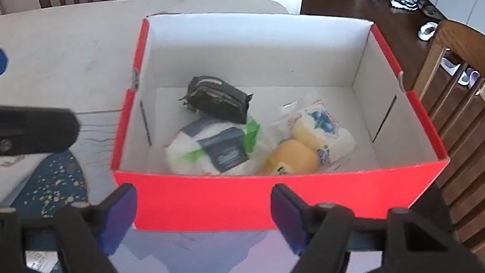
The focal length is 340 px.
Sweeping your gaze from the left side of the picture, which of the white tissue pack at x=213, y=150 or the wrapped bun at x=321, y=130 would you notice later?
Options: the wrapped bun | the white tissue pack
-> the wrapped bun
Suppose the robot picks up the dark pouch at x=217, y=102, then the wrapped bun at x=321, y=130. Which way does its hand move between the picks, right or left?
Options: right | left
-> right
